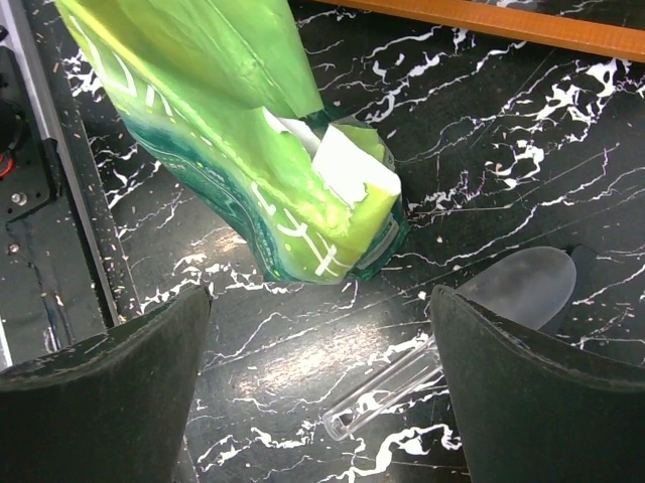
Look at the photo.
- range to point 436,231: 334mm
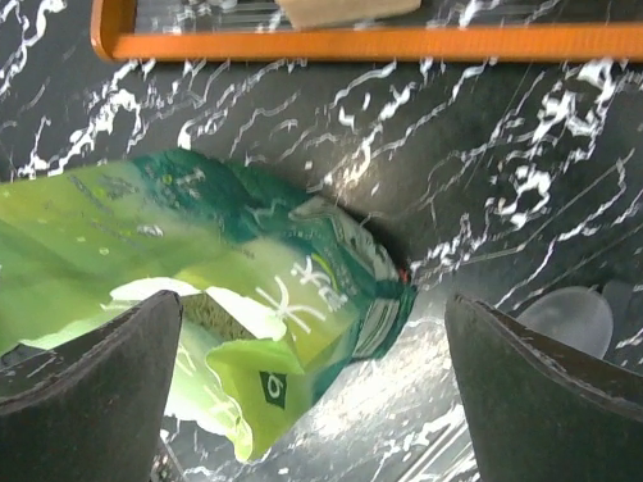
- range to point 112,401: 99mm
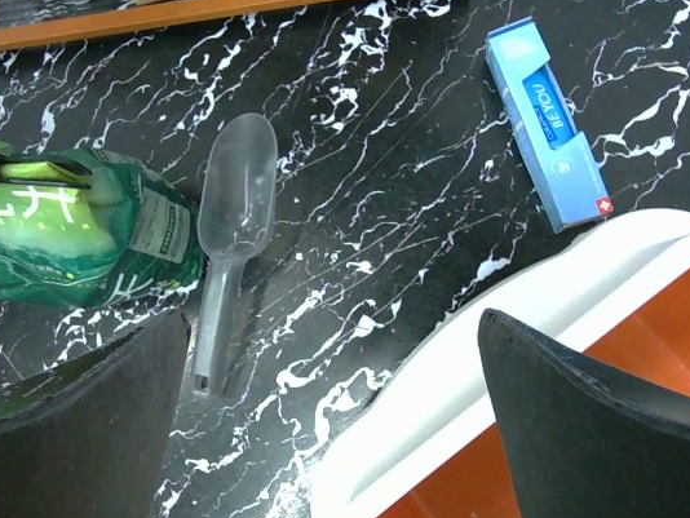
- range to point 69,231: 295mm
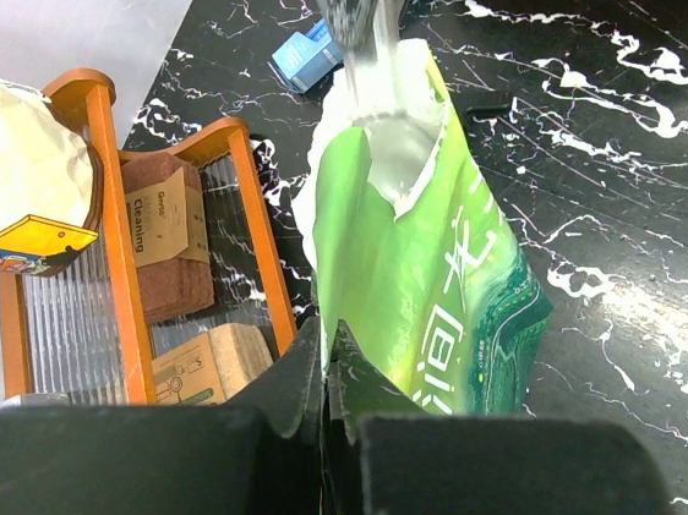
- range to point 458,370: 217mm
